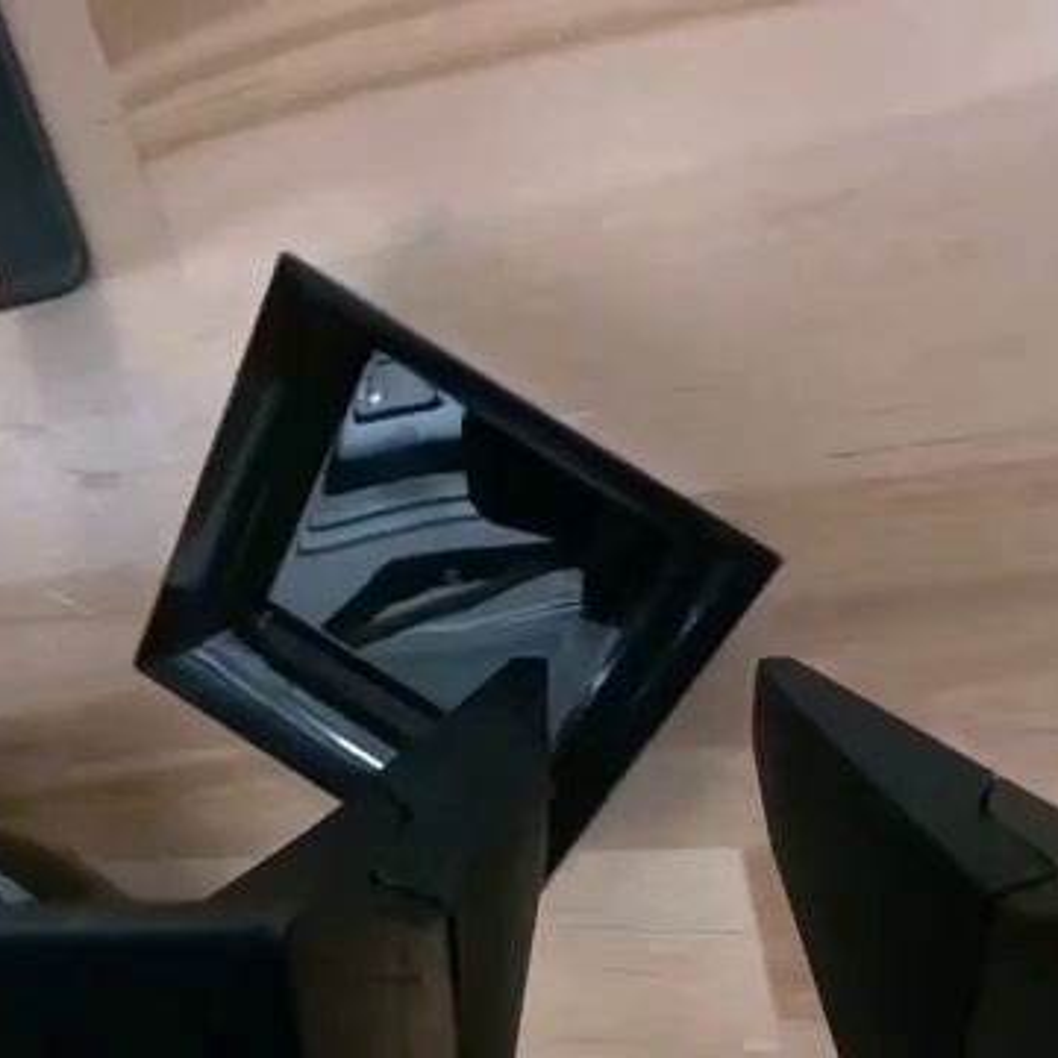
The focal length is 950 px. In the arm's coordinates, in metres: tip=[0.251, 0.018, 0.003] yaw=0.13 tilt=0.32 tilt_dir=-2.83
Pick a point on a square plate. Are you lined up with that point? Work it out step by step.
Square plate: pixel (454, 559)
Going straight down, the gripper lands at: (689, 637)
Gap right in the picture ≈ -0.032 m
Gap up in the picture ≈ 0.006 m
Picture right, in the arm's axes = (cos(yaw), sin(yaw)) = (cos(0.13), sin(0.13)) = (0.992, 0.130)
Picture up, in the arm's axes = (-sin(yaw), cos(yaw)) = (-0.130, 0.992)
Move = gap right × picture right + gap up × picture up = -0.032 × (0.992, 0.130) + 0.006 × (-0.130, 0.992) = (-0.033, 0.002) m
Goal = tip + move = (0.251, 0.018) + (-0.033, 0.002) = (0.218, 0.020) m
Length of the move = √((-0.033)² + 0.002²) = 0.033 m
Lined up (within 0.02 m)? 0.033 ≥ 0.02, so no
